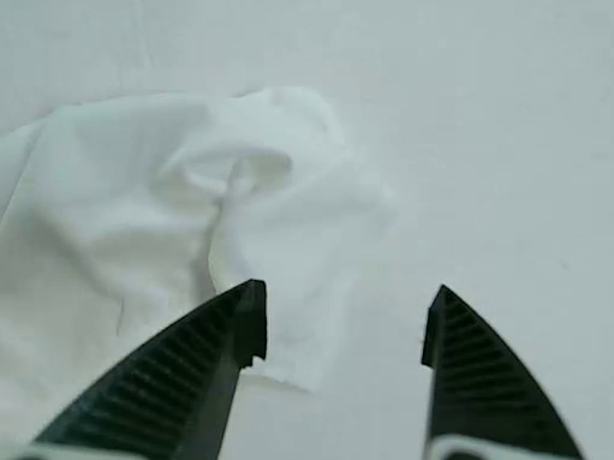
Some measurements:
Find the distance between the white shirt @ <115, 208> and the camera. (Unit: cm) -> Estimated at 27.1 centimetres.
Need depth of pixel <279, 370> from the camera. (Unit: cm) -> It's about 27.3 centimetres away.
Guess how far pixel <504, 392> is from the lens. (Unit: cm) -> It's about 9.4 centimetres away.
